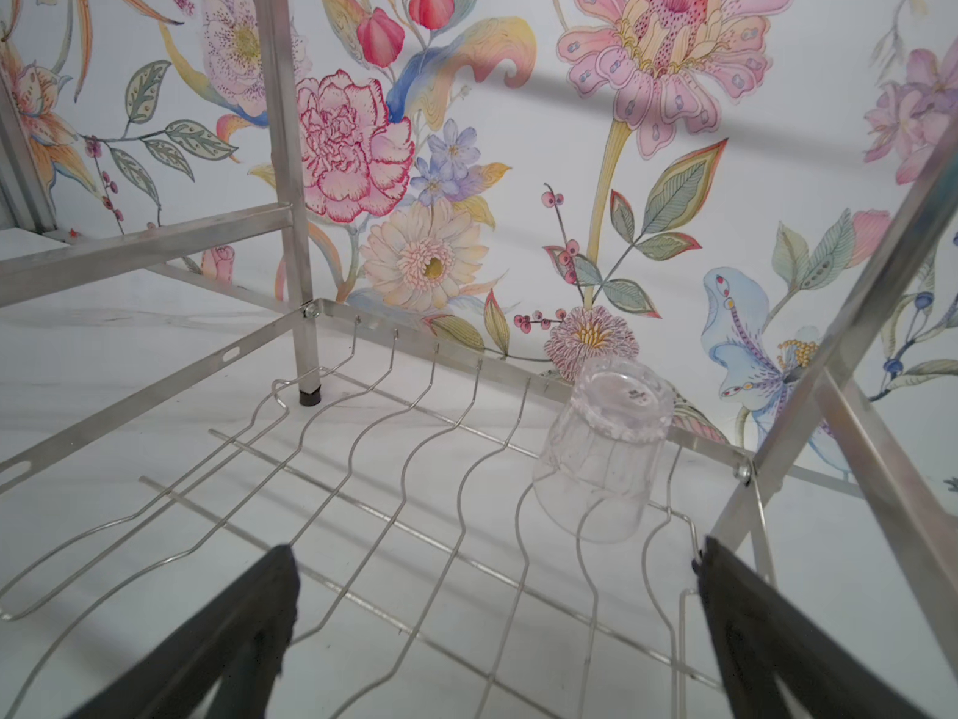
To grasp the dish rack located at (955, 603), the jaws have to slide right.
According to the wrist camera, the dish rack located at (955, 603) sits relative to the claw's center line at 0.008 m down.
